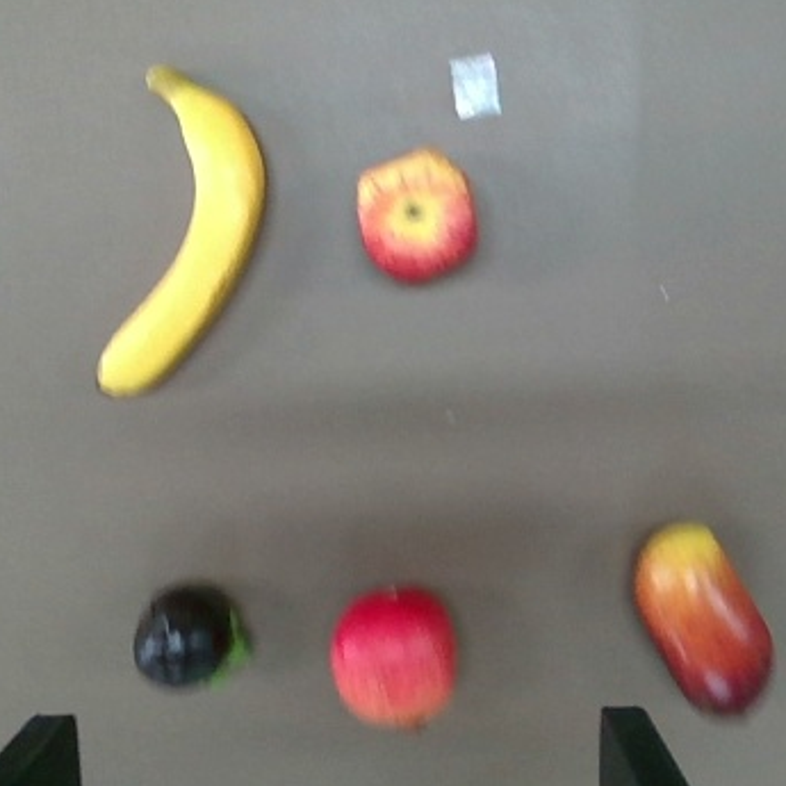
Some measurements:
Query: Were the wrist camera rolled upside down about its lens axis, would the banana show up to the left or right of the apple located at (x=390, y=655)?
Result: right
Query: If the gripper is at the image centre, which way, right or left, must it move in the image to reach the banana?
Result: left
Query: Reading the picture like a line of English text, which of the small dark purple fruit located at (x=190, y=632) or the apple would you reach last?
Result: the apple
